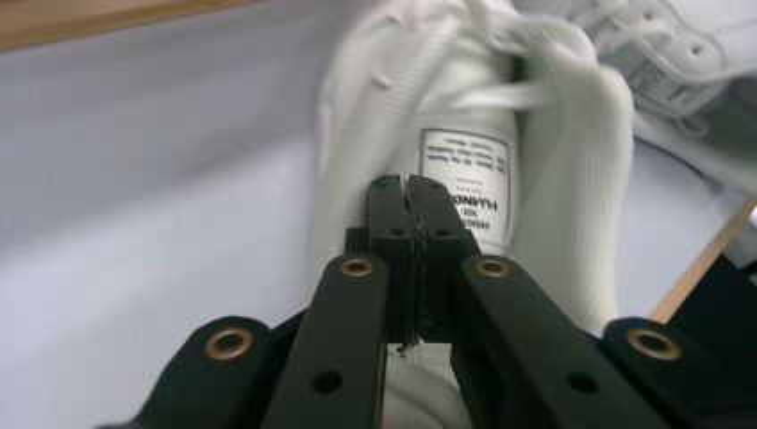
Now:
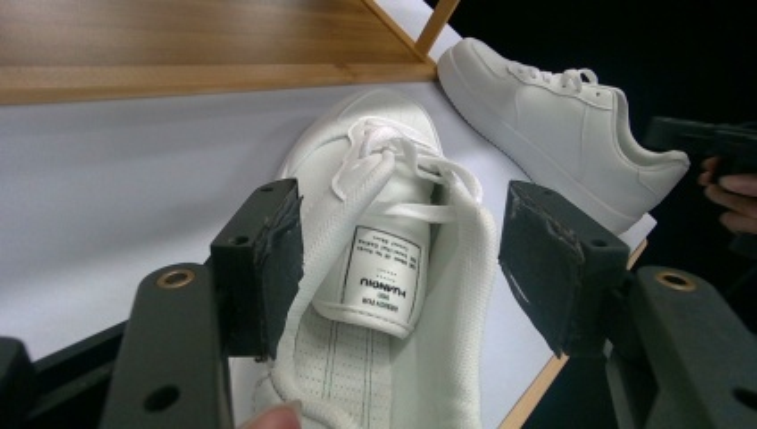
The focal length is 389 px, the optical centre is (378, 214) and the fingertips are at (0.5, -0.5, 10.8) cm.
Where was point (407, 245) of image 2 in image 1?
[491, 144]
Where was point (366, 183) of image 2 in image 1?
[421, 57]
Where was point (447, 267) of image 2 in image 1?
[548, 164]
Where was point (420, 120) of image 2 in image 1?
out of view
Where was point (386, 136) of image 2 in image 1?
[445, 1]
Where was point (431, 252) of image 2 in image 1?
[521, 150]
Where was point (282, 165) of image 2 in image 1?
[323, 76]
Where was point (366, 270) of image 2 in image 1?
[444, 183]
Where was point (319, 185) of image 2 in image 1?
[361, 82]
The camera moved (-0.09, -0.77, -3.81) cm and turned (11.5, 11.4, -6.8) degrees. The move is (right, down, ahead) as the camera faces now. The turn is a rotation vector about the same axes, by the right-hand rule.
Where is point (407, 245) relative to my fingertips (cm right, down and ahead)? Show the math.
In image 1: (491, 144)
Lens distortion: small
Corrected for the turn = (491, 144) rotated by (-11.5, -11.4, 6.8) degrees = (412, 233)
Shift in y = 233 - 245 = -12 px
Pixels from centre = 233 - 214 = 19 px
Depth = (focal length * move down - pixels from centre * move ahead) / shift = (389 * (-0.77) - 19 * (-3.81)) / (-12) = (-299.53 - (-72.39)) / (-12) = -227.14 / (-12) = 18.9 cm
Right of the camera = (x - centre x) * depth / focal length = (407 - 378) * 18.9 / 389 = 1.4 cm
Down from the camera = (y - centre y) * depth / focal length = (245 - 214) * 18.9 / 389 = 1.5 cm
Offset = (right, down, depth) - fingertips = (1.4, 1.5, 18.9) - (0.5, -0.5, 10.8) = (0.9, 2.0, 8.1) cm
Would the fingertips close on that exact spot? no
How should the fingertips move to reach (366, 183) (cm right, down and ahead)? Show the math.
In image 1: (421, 57)
Lens distortion: small
Corrected for the turn = (421, 57) rotated by (-11.5, -11.4, 6.8) degrees = (356, 144)
Shift in y = 144 - 183 = -39 px
Pixels from centre = 144 - 214 = -70 px
Depth = (focal length * move down - pixels from centre * move ahead) / shift = (389 * (-0.77) - (-70) * (-3.81)) / (-39) = (-299.53 - 266.7) / (-39) = -566.23 / (-39) = 14.5 cm
Right of the camera = (x - centre x) * depth / focal length = (366 - 378) * 14.5 / 389 = -0.4 cm
Down from the camera = (y - centre y) * depth / focal length = (183 - 214) * 14.5 / 389 = -1.2 cm
Offset = (right, down, depth) - fingertips = (-0.4, -1.2, 14.5) - (0.5, -0.5, 10.8) = (-0.9, -0.7, 3.7) cm
Would the fingertips close on that exact spot? no
